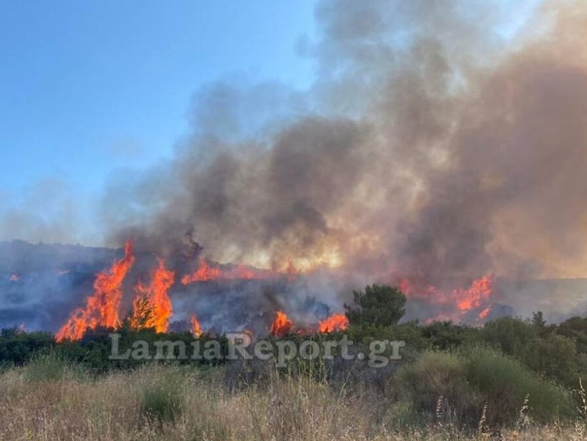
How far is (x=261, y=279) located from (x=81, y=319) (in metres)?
17.9

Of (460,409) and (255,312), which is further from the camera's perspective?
(255,312)

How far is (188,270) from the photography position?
4377 cm

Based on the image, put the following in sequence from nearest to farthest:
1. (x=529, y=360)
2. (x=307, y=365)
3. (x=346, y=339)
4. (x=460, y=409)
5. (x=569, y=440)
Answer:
(x=569, y=440) < (x=460, y=409) < (x=307, y=365) < (x=529, y=360) < (x=346, y=339)

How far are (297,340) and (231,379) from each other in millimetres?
5432

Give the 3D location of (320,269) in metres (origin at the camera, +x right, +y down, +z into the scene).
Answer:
(2.80, 5.25, 48.07)

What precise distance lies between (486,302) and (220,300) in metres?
25.1

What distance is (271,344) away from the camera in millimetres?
15339

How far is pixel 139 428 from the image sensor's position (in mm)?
6316

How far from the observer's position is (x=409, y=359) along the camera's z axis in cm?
1245

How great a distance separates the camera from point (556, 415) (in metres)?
8.43

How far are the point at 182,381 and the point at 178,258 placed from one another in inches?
1447

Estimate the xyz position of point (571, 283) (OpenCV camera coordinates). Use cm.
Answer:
(2905, 670, 4937)

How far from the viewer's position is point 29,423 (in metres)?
6.26

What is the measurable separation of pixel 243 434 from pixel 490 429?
4860 mm

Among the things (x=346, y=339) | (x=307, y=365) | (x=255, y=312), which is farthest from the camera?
(x=255, y=312)

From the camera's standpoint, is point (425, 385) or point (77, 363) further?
point (77, 363)

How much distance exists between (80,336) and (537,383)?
27028 millimetres

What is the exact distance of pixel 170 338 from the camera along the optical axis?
2010cm

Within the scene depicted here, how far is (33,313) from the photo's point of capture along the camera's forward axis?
131 ft

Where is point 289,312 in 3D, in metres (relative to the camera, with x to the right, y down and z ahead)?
(-0.45, 8.45, 41.10)

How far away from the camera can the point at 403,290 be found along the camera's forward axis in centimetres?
4442

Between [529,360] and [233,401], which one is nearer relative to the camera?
[233,401]
